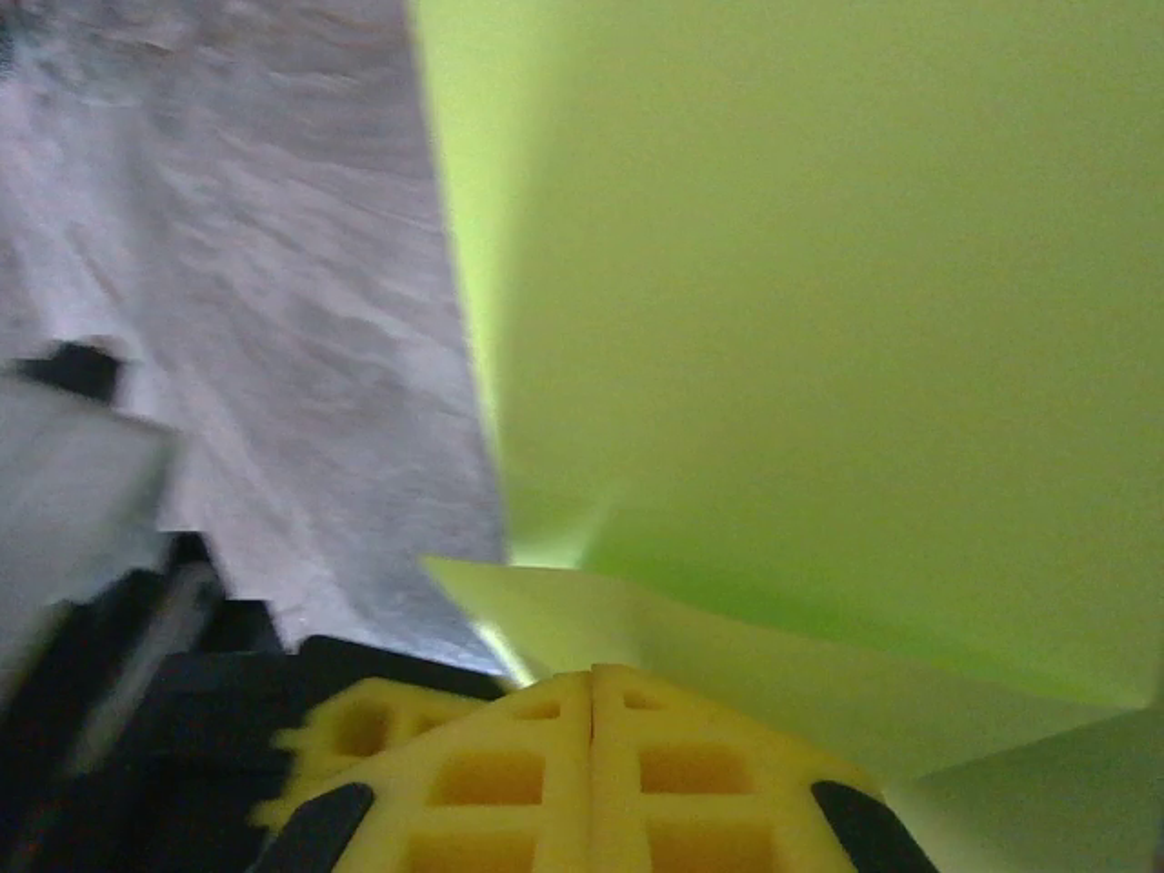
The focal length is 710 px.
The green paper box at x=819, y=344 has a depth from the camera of 7.9 cm.
